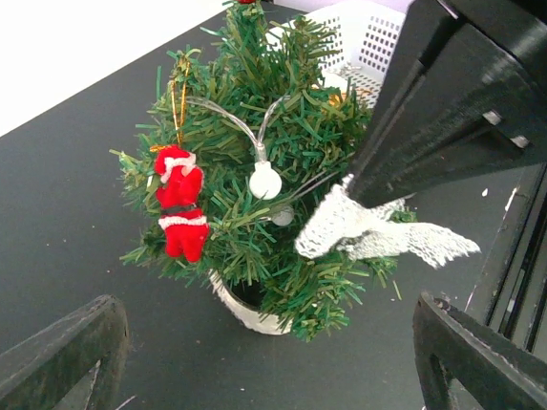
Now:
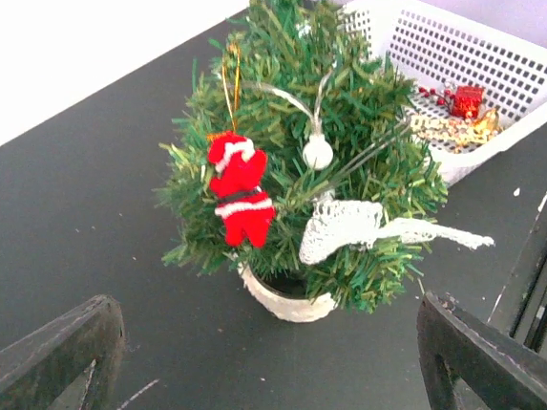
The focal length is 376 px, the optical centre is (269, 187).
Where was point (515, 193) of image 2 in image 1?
[484, 194]
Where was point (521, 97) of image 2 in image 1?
hidden
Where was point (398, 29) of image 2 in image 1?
[368, 34]
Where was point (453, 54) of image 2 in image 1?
hidden
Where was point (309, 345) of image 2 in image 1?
[288, 352]
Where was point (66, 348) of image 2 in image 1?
on the gripper
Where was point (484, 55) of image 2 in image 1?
hidden
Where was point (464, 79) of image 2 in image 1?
hidden
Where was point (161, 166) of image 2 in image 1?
hidden
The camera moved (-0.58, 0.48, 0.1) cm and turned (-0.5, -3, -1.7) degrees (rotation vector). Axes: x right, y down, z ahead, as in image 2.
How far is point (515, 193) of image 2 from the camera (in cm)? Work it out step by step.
Match in image 1: (484, 194)
Lens distortion: small
With the camera's turn undone = (484, 194) rotated by (0.5, 3, 1.7) degrees = (511, 198)
Shift in y = 198 − 193 = 5 px, too small to triangulate
Estimated depth ≈ 45.9 cm
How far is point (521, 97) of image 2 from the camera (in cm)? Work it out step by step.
Match in image 1: hidden, so can't triangulate
Estimated depth ≈ 51.0 cm
